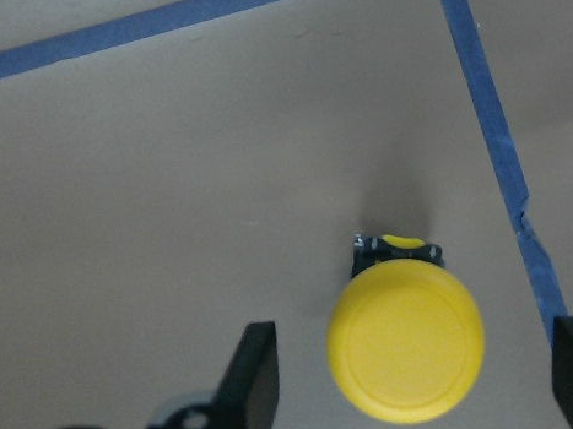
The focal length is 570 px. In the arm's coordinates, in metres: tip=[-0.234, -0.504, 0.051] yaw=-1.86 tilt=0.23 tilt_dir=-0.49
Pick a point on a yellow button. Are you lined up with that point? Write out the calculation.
Yellow button: pixel (405, 335)
Where the gripper would land: (412, 342)
Error right in the image: about -0.002 m
Error up in the image: about 0.002 m
Image right, in the arm's axes = (cos(yaw), sin(yaw)) = (cos(-1.86), sin(-1.86)) = (-0.285, -0.958)
Image up, in the arm's axes = (-sin(yaw), cos(yaw)) = (0.958, -0.285)
Move = error right * image right + error up * image up = -0.002 * (-0.285, -0.958) + 0.002 * (0.958, -0.285) = (0.002, 0.001) m
New position = tip + move = (-0.234, -0.504) + (0.002, 0.001) = (-0.232, -0.503) m
Distance to move = sqrt(0.002^2 + 0.001^2) = 0.002 m
Lined up (within 0.02 m)? 0.002 < 0.02, so yes
